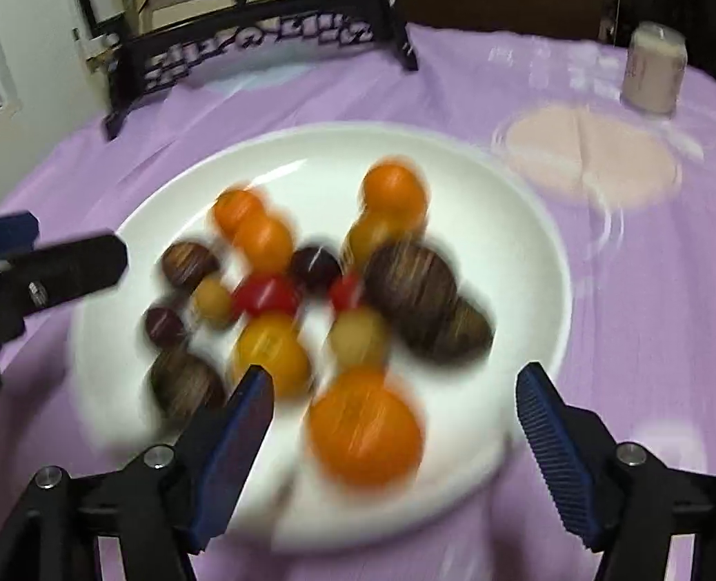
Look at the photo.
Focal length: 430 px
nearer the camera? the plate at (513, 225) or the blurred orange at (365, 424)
the blurred orange

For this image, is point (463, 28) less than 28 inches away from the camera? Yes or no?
no

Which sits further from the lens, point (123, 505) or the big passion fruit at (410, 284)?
the big passion fruit at (410, 284)

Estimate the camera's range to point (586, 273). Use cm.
21.5 centimetres

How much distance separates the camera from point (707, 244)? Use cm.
20.8 centimetres

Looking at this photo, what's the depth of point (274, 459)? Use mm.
167 millimetres

